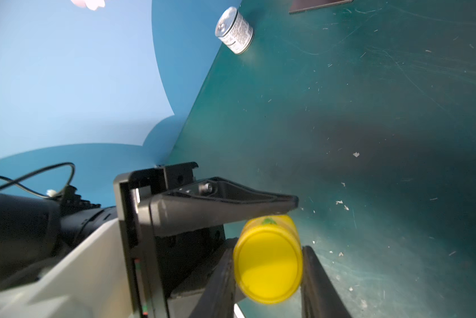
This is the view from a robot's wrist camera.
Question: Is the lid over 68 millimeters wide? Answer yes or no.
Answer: no

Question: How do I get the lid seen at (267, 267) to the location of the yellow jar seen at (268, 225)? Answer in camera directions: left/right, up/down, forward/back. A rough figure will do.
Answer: right: 1 millimeter / up: 16 millimeters / forward: 2 millimeters

